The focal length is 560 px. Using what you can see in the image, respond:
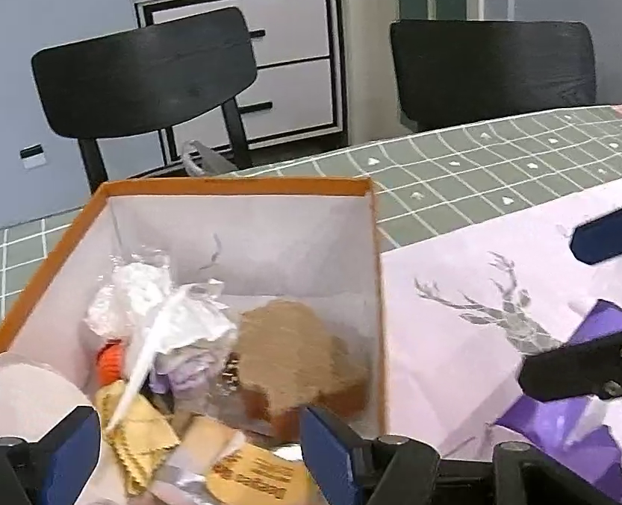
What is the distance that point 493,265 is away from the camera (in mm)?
512

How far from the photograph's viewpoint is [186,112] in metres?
1.016

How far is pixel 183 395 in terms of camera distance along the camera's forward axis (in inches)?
13.36

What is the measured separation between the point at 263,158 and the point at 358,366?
1992 mm

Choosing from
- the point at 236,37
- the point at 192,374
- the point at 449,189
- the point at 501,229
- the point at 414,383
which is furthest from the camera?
the point at 236,37

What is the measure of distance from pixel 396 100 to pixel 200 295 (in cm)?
193.8

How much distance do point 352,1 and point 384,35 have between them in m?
0.178

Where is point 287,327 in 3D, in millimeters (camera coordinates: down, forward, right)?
(52, 384, -16)

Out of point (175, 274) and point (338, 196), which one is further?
point (175, 274)

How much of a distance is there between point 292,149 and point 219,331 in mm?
2040

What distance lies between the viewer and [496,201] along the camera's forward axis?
61.0 centimetres

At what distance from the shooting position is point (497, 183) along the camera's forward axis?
641mm

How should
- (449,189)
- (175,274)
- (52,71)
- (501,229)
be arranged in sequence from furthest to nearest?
1. (52,71)
2. (449,189)
3. (501,229)
4. (175,274)

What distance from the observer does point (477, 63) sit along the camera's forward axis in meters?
0.835

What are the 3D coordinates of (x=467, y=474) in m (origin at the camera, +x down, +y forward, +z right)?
(0.041, 0.098, 0.031)

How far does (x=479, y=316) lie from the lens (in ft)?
1.497

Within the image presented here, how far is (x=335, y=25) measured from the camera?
6.791 ft

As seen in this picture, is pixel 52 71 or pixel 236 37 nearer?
pixel 52 71

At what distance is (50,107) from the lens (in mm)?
877

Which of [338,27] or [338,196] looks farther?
[338,27]

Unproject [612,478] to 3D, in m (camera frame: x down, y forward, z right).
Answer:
(0.109, 0.239, 0.160)

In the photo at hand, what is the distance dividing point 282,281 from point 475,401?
0.603ft

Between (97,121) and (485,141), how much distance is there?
657mm
